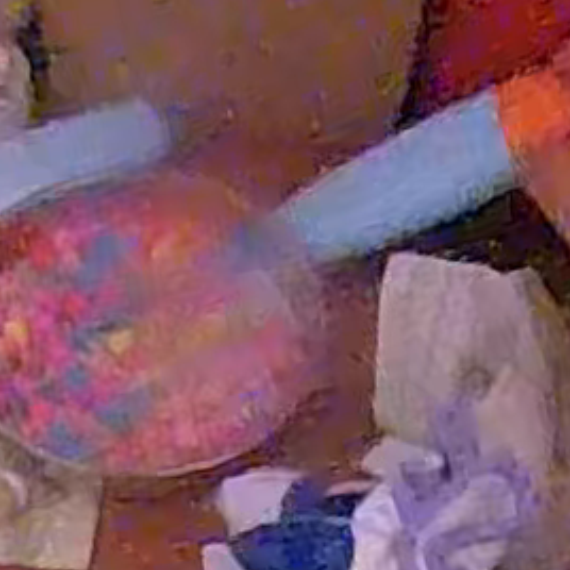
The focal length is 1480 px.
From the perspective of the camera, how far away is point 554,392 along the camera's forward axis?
1.679 feet

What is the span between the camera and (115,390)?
0.55 meters

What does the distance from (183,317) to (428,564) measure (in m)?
0.17

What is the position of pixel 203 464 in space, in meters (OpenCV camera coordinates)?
(-0.029, 0.064, 0.530)

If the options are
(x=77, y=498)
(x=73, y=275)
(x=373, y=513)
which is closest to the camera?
(x=373, y=513)

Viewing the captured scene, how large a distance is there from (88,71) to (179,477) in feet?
0.57

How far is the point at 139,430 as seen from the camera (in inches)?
21.17

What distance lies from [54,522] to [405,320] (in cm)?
14.4

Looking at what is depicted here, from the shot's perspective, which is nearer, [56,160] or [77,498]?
[77,498]

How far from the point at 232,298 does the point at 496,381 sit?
0.11m

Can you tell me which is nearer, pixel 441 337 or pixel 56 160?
pixel 441 337

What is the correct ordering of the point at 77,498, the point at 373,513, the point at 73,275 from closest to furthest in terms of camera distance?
the point at 373,513
the point at 77,498
the point at 73,275

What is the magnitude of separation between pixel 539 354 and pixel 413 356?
4.4 centimetres

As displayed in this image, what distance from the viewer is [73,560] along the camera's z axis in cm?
50.7

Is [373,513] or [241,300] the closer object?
[373,513]

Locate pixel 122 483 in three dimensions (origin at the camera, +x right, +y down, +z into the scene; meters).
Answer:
(-0.058, 0.071, 0.523)

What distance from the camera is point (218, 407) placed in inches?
21.46

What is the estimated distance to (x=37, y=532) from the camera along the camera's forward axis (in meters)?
0.51

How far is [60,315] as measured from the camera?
22.33 inches

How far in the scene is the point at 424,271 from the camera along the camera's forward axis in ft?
1.77

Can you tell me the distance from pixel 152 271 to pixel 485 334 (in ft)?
0.45

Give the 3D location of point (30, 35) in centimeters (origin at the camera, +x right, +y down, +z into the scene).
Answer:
(-10.0, -9.8, 58.9)

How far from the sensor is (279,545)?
0.45 metres
